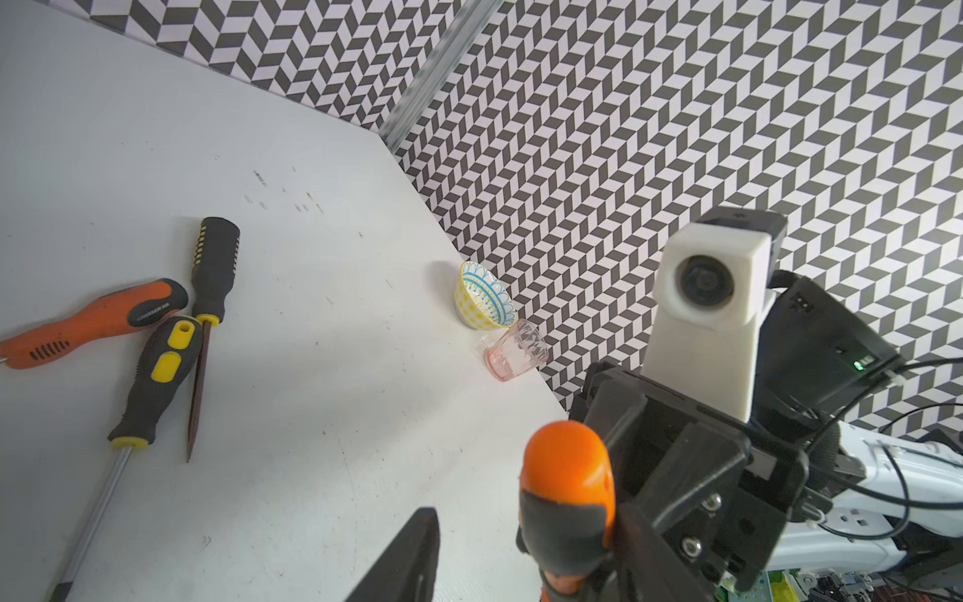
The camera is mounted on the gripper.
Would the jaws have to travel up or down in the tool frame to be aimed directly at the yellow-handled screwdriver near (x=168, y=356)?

down

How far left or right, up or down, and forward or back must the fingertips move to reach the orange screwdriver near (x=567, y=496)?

1.3 cm right, 2.1 cm up and 1.2 cm back

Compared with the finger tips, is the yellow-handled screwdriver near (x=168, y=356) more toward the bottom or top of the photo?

top

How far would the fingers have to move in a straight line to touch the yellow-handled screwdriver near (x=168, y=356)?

approx. 25.4 cm

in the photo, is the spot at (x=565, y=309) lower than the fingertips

no

